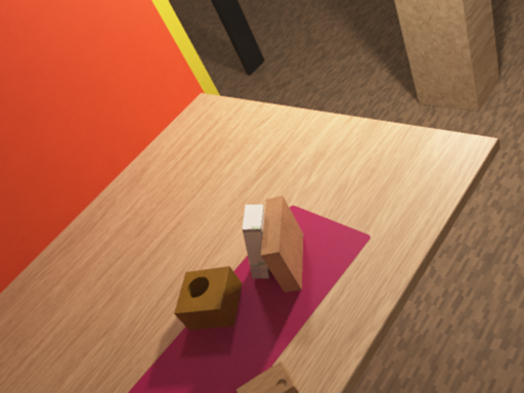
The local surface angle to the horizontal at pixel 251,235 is 90 deg.
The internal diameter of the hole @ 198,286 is 4.7 centimetres.
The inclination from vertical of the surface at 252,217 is 74 deg.
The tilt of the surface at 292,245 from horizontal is 90 deg.
